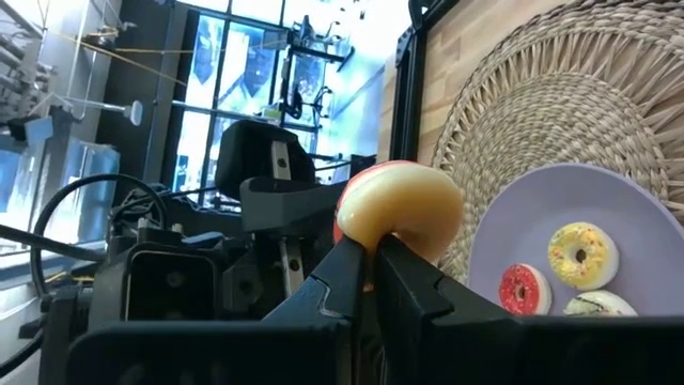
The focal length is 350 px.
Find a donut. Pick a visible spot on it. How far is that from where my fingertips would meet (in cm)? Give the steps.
Where the fingertips would meet: pixel (373, 249), depth ≈ 10.9 cm
Donut: pixel (583, 250), depth ≈ 25.7 cm
Ahead = object depth − fingertip depth = 25.7 − 10.9 = 14.8 cm
Right of the fingertips ≈ 17.1 cm
Down from the fingertips ≈ 2.7 cm
Distance = √(ahead² + right² + down²) = √(14.8² + 17.1² + 2.7²) = 22.8 cm
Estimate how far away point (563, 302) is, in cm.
27.8
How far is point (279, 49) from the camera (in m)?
4.251
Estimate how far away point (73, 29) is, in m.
3.262
